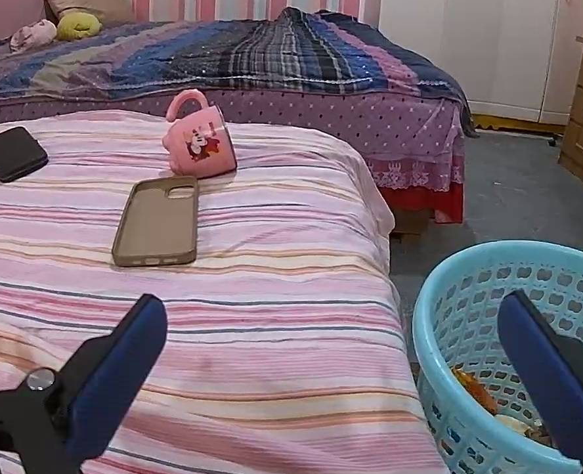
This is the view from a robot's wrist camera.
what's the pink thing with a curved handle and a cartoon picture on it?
it's a pink mug lying on its side.
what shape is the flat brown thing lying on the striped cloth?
it's a rectangle with rounded corners.
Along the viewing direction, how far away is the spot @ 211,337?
258 millimeters.
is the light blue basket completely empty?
no, there are some things at the bottom of it.
